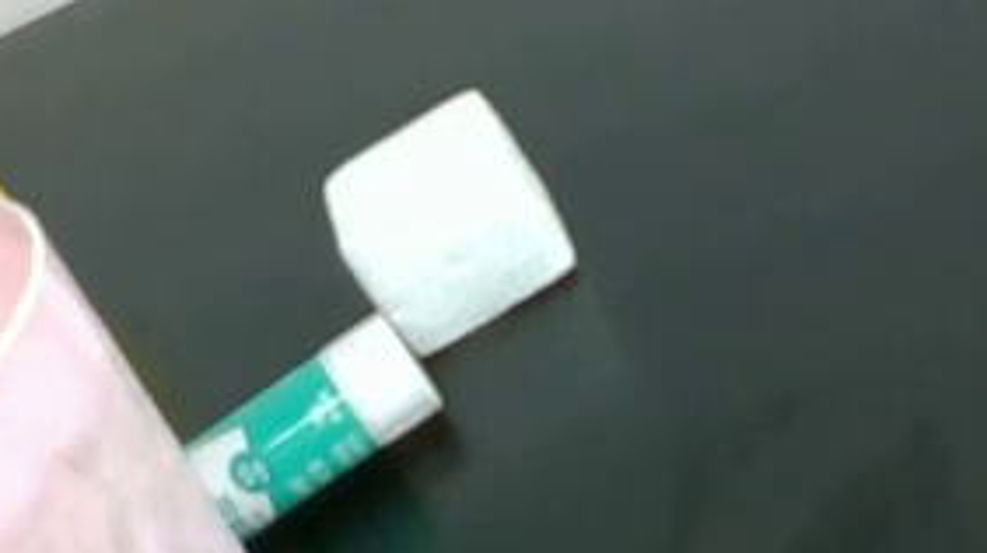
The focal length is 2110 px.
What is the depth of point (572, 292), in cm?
33.5
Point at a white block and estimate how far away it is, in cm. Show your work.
Position in the image: (446, 225)
Endpoints: (392, 138), (500, 314)
Span in the image = sqrt((500 - 392)^2 + (314 - 138)^2) = 206 px
True span: about 3.4 cm
Distance = focal length * true span / span in the image = 2110 * 3.4 / 206 = 34.8 cm
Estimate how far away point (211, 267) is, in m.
0.404
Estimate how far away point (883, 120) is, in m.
0.326
